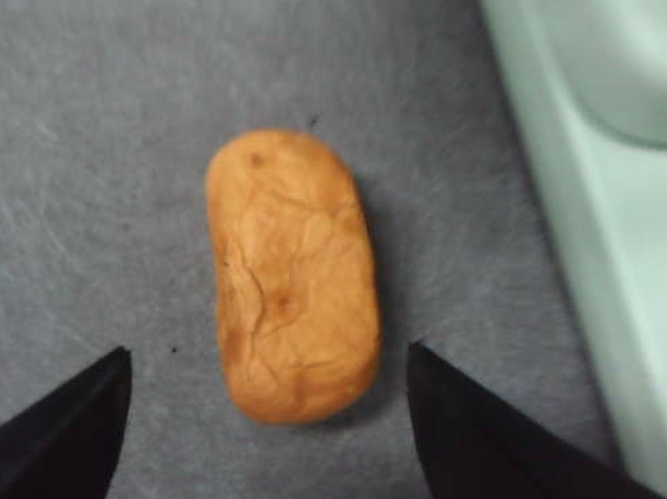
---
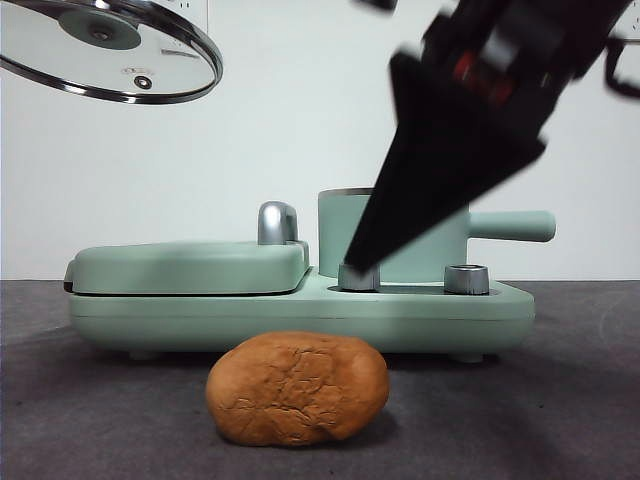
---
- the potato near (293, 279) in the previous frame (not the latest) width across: 4.6 cm
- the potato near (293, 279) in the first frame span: 8.9 cm
